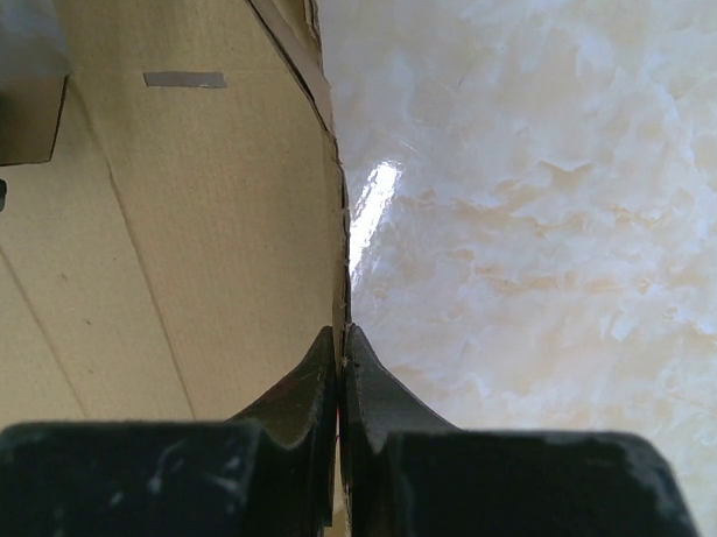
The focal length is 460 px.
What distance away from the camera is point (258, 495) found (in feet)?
0.10

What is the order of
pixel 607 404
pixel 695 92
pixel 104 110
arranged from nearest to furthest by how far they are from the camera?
pixel 104 110
pixel 695 92
pixel 607 404

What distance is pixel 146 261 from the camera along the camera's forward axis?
197 mm

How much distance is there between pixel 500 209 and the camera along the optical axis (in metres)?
0.22

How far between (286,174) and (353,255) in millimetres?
52

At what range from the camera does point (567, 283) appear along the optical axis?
24.4 centimetres

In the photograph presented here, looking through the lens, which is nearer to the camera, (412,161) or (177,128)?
(177,128)

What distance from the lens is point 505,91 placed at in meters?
0.20

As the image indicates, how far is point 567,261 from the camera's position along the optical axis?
9.45 inches

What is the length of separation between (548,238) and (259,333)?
15.2 centimetres

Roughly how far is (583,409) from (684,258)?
10.5cm

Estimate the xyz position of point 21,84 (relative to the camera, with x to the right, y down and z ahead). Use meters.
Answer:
(-0.117, -0.064, 0.156)

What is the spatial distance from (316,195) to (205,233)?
0.05m

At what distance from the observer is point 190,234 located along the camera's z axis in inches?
7.67

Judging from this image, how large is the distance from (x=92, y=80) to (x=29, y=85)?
0.87 inches

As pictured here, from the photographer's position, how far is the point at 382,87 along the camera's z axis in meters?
0.20

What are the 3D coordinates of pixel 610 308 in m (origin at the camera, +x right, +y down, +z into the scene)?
(0.141, 0.022, 0.255)

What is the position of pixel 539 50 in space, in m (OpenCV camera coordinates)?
(0.080, -0.096, 0.202)

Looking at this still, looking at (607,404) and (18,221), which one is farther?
(607,404)

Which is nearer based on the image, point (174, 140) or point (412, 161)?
point (174, 140)

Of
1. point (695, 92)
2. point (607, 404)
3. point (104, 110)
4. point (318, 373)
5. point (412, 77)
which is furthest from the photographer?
point (607, 404)

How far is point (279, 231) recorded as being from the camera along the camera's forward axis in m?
0.20

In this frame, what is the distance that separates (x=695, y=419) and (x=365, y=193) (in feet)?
0.88
